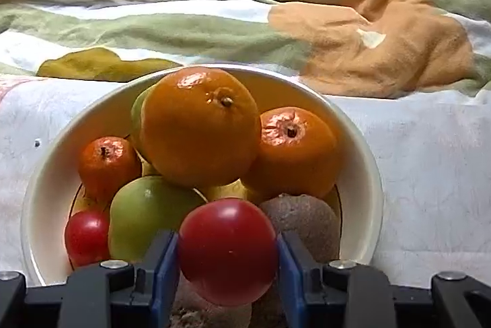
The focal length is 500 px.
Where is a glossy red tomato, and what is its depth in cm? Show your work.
Location: (225, 240)
Edges: (221, 199), (234, 305)
Apparent size = √((234 - 221)² + (305 - 199)²) = 107 px
True size ≈ 3.0 cm
Distance from the camera = focal length × true size / apparent size = 500 × 3.0 / 107 = 14.0 cm
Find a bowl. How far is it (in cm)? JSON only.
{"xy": [54, 182], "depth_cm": 29.0}
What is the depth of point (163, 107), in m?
0.233
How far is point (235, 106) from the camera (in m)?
0.234
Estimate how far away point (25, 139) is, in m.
0.352
